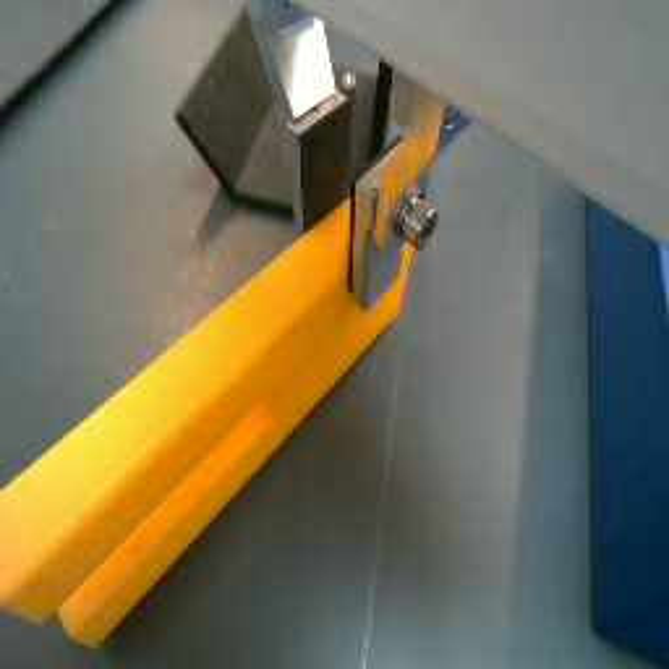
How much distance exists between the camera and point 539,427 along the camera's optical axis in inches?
7.01

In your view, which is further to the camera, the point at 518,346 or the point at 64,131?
the point at 64,131

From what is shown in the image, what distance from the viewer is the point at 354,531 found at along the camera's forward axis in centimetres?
15.3

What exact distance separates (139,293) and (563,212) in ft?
0.794

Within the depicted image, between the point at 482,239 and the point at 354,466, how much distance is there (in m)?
0.129

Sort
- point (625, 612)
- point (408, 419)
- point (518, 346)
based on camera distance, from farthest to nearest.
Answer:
point (518, 346) > point (408, 419) > point (625, 612)

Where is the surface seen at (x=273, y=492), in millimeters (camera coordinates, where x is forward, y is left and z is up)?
(157, 21, -46)

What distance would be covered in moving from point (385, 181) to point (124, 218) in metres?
0.164

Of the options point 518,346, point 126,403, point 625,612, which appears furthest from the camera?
point 518,346

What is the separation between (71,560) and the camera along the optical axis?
0.094 meters

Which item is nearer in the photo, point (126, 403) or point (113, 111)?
point (126, 403)

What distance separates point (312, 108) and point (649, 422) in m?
0.141

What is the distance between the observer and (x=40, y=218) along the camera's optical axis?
0.214 m

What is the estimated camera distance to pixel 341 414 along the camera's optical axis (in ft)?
0.573

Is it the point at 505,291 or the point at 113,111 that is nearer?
the point at 505,291

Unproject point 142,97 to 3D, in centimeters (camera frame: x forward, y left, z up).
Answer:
(26.9, 12.3, 11.8)

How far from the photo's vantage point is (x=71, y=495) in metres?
0.094

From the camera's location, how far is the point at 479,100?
0.062 m

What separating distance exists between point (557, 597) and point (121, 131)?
289 mm

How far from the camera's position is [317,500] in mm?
157

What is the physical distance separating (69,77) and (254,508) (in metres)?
0.262

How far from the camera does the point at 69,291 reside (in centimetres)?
19.4

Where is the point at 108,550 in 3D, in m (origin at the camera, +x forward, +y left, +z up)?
(0.103, 0.056, -0.041)
